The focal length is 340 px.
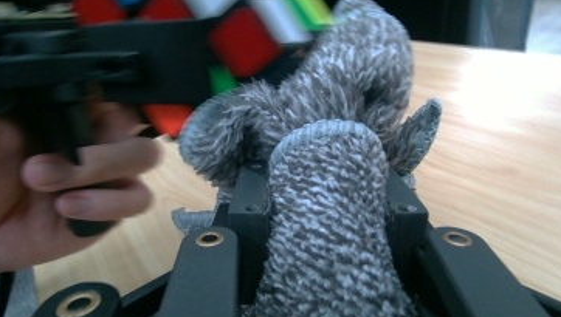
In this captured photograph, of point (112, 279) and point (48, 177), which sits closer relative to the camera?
point (48, 177)

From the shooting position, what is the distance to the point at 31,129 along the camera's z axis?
0.15 m

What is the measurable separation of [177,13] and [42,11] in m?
0.09

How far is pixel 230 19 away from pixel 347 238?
63 mm

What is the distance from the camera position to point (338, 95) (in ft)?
0.30

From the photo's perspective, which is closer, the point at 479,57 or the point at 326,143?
the point at 326,143

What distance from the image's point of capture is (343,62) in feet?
0.30

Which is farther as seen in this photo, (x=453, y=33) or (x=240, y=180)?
(x=453, y=33)

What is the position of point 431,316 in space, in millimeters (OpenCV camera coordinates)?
(30, 31, 65)

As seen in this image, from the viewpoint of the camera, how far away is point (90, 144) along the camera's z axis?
0.16 meters

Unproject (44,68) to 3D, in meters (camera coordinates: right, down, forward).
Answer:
(-0.066, -0.025, 0.094)

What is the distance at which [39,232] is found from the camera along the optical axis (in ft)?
0.55

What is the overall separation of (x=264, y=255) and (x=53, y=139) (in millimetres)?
129

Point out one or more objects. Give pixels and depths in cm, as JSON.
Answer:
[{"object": "cube", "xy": [230, 27], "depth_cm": 9.0}, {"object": "cloth", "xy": [330, 211], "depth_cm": 7.3}]

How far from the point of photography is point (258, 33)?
9.1 cm

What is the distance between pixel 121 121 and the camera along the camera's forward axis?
0.17m

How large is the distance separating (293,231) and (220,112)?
36 mm

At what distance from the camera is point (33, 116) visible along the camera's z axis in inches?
5.78
